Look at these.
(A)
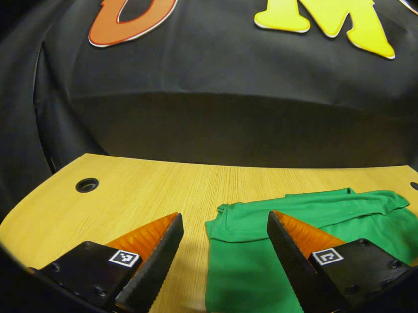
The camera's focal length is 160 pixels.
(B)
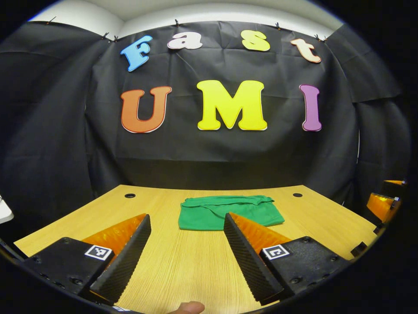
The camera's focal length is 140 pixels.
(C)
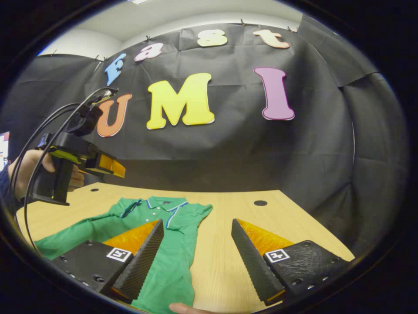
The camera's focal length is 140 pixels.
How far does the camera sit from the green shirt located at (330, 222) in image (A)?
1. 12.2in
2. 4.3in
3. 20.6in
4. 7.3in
4
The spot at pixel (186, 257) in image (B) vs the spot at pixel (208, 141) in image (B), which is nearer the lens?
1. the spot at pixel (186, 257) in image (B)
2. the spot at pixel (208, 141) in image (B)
1
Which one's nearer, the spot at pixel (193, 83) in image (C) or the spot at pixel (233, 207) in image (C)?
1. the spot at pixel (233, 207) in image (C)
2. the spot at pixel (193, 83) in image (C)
1
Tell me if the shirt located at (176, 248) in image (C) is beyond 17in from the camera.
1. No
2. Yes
1
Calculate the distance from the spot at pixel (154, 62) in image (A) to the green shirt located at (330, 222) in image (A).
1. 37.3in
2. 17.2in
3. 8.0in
2
